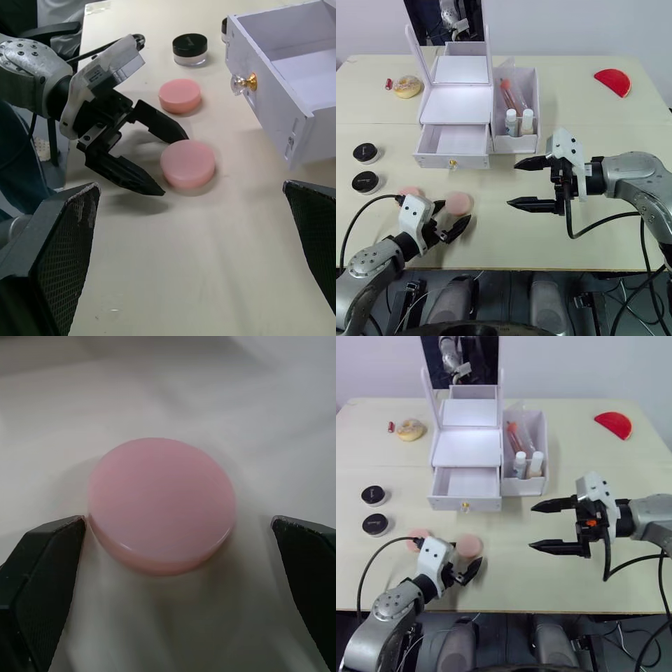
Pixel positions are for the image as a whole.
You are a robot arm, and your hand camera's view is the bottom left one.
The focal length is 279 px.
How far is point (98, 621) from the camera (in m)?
0.09
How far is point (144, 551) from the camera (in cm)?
8.5
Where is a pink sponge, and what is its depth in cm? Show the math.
Pixel: (162, 501)
Opposite edges: (88, 506), (235, 506)
Size in pixels = 235 − 88 = 147 px
True size ≈ 5.1 cm
Depth = focal length × true size ÷ size in pixels = 279 × 5.1 ÷ 147 = 9.7 cm
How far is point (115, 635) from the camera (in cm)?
8.2
